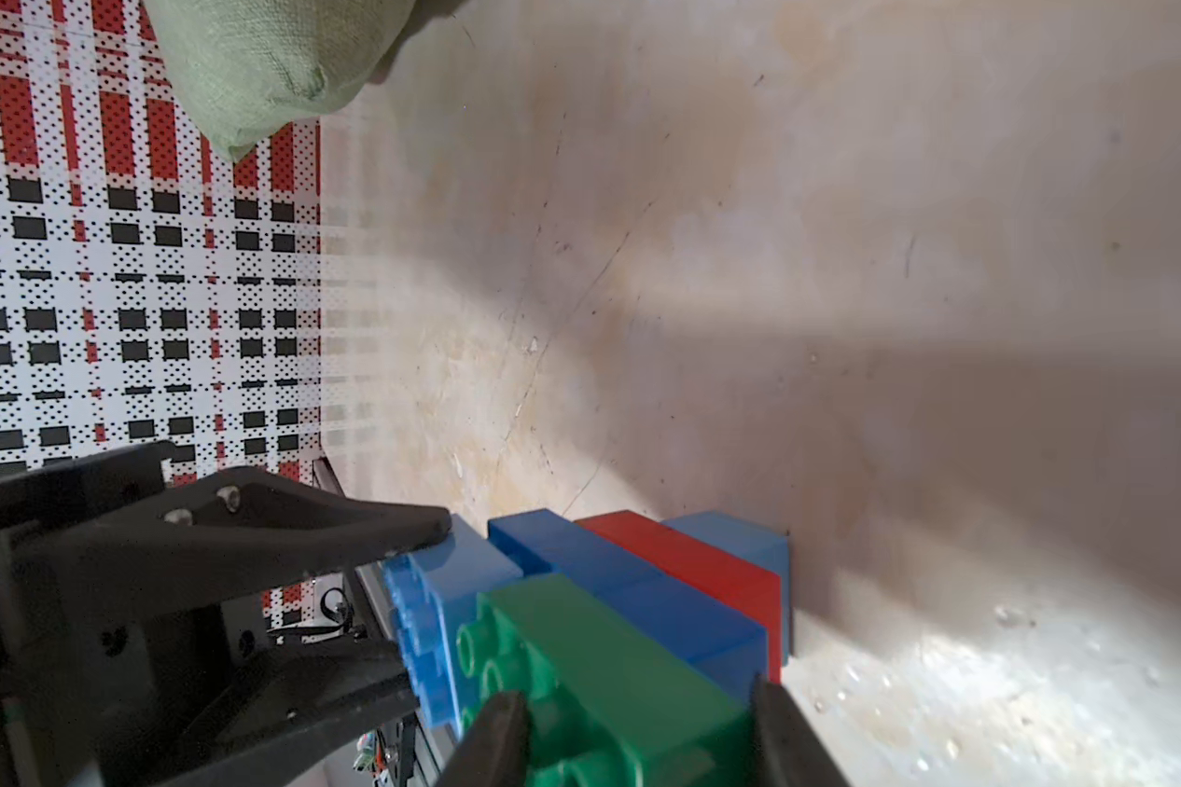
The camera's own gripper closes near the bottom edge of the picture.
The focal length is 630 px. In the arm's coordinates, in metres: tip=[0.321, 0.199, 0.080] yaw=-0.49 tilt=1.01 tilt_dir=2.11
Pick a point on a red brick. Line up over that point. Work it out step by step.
Red brick: pixel (697, 572)
Where the gripper would land: (633, 738)
Error right in the image ≈ -0.027 m (as if seen from straight overhead; perspective puts the point's pixel right of the landing spot)
Error up in the image ≈ 0.010 m
Image right, in the arm's axes = (cos(yaw), sin(yaw)) = (cos(-0.49), sin(-0.49)) = (0.882, -0.471)
Image up, in the arm's axes = (-sin(yaw), cos(yaw)) = (0.471, 0.882)
Move = error right · image right + error up · image up = -0.027 · (0.882, -0.471) + 0.010 · (0.471, 0.882) = (-0.019, 0.022) m
New position = tip + move = (0.321, 0.199) + (-0.019, 0.022) = (0.302, 0.221) m
Distance to move = √((-0.019)² + 0.022²) = 0.029 m
Lined up already (within 0.02 m)? 0.029 ≥ 0.02, so no
